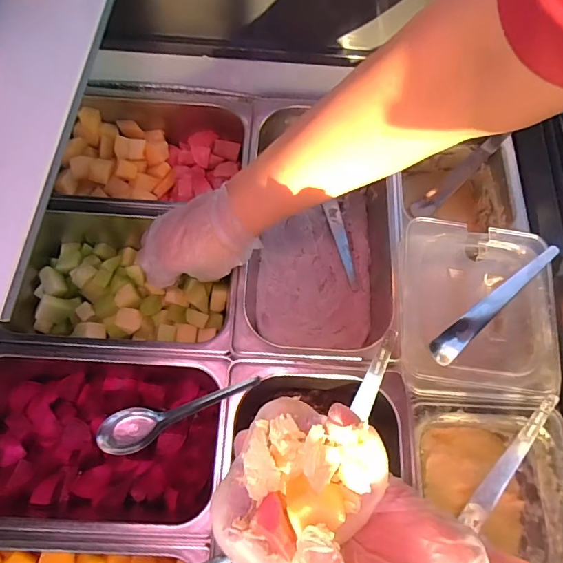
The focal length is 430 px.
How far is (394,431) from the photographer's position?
0.410 metres

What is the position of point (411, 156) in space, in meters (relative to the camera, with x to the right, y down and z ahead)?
(0.099, -0.095, 0.326)

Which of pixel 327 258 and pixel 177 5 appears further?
pixel 327 258

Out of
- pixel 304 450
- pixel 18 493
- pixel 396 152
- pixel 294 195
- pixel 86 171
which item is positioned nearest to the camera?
pixel 304 450

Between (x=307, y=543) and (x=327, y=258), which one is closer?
(x=307, y=543)

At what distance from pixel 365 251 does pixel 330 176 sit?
228mm

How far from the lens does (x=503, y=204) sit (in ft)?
1.760

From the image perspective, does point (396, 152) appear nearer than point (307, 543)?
No

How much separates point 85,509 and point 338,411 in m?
0.318

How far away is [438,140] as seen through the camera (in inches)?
12.18

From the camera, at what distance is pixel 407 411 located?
1.378 ft

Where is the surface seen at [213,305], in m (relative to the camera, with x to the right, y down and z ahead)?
(-0.083, 0.030, 0.520)

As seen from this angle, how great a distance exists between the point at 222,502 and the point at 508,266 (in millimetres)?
396

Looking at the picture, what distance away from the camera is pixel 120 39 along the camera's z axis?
485mm

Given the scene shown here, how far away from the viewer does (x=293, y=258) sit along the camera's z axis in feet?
1.819

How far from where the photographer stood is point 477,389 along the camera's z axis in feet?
1.400

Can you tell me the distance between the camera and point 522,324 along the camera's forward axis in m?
0.459

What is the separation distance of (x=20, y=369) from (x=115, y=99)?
0.342m

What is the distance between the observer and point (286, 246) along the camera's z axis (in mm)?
558

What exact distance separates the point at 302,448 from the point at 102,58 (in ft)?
1.632

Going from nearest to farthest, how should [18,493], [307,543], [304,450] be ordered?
[307,543] < [304,450] < [18,493]

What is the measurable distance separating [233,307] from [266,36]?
31.1 centimetres

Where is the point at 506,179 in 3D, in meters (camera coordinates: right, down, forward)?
(0.280, -0.126, 0.535)
